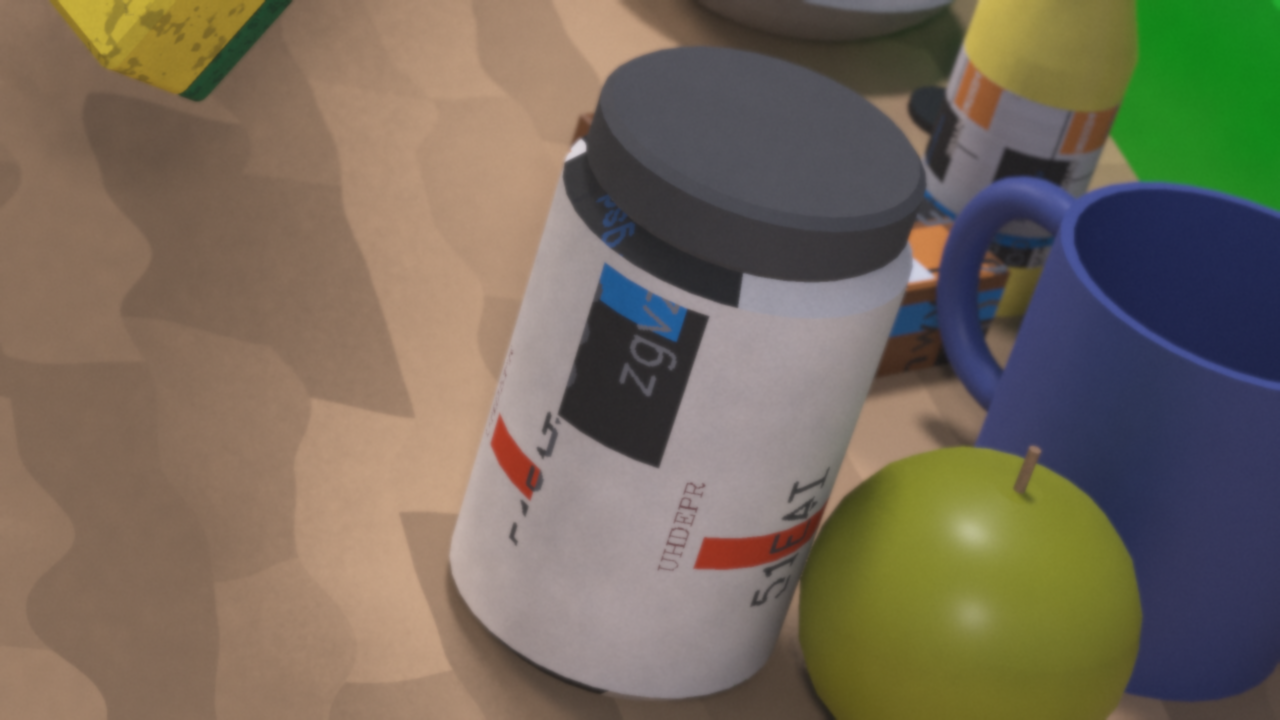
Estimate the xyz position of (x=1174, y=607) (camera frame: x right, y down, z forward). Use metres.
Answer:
(0.116, 0.054, 0.760)

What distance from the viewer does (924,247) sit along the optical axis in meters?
0.859

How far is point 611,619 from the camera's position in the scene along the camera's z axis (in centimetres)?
70.4

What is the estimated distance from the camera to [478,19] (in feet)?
3.142

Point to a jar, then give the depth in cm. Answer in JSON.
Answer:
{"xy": [686, 372], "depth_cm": 67.2}

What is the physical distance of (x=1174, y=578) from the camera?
75.6cm

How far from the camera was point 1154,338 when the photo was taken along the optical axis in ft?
2.407

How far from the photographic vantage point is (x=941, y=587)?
2.262ft

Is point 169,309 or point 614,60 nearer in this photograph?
point 169,309

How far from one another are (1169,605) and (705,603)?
0.381 ft

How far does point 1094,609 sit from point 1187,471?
0.059m

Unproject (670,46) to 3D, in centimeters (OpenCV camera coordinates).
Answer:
(0.9, -8.8, 97.5)

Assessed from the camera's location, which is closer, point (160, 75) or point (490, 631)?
point (160, 75)

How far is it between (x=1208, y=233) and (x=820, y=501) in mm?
144

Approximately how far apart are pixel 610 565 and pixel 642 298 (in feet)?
0.199

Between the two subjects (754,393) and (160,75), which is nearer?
(160,75)

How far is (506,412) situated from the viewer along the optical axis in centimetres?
70.7

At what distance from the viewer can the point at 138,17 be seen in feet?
2.004
